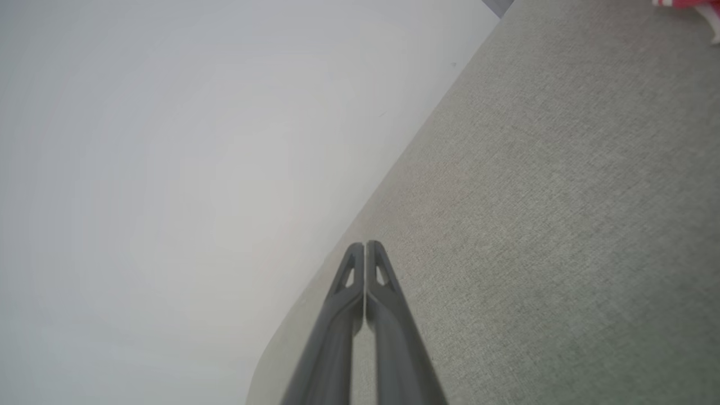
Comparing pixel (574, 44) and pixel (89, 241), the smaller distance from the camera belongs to pixel (574, 44).
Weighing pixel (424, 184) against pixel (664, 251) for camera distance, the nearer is pixel (664, 251).
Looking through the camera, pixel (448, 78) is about 20.5 inches away.
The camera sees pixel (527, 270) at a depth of 6.3 inches.
